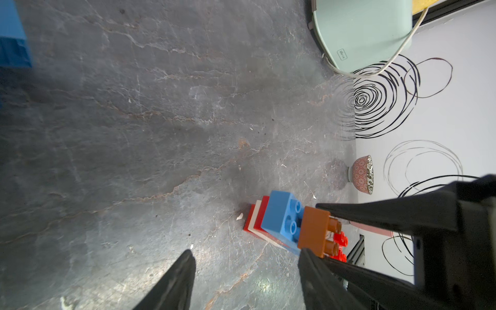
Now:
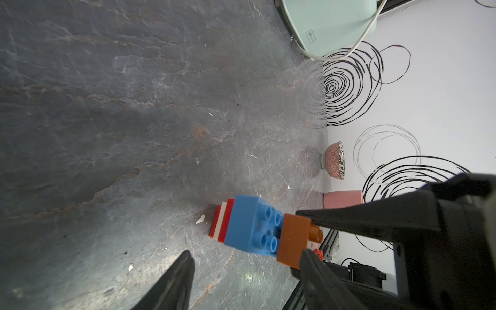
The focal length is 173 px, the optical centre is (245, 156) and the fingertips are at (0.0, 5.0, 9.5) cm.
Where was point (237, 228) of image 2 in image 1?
[272, 217]
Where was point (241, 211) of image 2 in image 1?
[276, 204]
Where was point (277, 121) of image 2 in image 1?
[305, 134]
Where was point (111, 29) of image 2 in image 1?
[189, 68]
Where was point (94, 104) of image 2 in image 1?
[177, 123]
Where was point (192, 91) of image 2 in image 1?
[238, 110]
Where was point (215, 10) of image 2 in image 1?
[258, 41]
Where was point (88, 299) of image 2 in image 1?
[166, 264]
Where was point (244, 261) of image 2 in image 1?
[272, 260]
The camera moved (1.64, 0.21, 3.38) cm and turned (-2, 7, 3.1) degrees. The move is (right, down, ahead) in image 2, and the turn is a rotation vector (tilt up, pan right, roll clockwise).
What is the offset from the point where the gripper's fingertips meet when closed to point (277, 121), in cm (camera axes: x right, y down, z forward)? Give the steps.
Match in image 1: (305, 134)
Lens distortion: small
Without the rotation = (305, 134) rotated by (2, -7, -3.1) degrees = (281, 126)
Parallax in y = 126 - 121 = 5 px, too small to triangulate
Depth: about 32.6 cm
Right of the camera: about 5.9 cm
Down from the camera: about -6.2 cm
From the fingertips = (right, down, depth) - fingertips = (5.9, -6.2, 32.6) - (0.0, 5.0, 9.5) = (5.9, -11.2, 23.1) cm
Between the fingers? no
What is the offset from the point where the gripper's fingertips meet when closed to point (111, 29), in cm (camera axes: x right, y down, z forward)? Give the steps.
Match in image 1: (189, 68)
Lens distortion: small
Without the rotation = (189, 68) rotated by (2, -7, -3.1) degrees = (158, 59)
Parallax in x = 158 - 111 = 47 px
Pixels from centre = 158 - 245 = -87 px
Depth = (focal length * move right - pixels from centre * move ahead) / parallax = (173 * 1.64 - (-87) * 3.38) / 47 = (283.72 - (-294.06)) / 47 = 577.78 / 47 = 12.3 cm
Right of the camera: about -9.5 cm
Down from the camera: about -8.5 cm
From the fingertips = (right, down, depth) - fingertips = (-9.5, -8.5, 12.3) - (0.0, 5.0, 9.5) = (-9.5, -13.5, 2.8) cm
Between the fingers? no
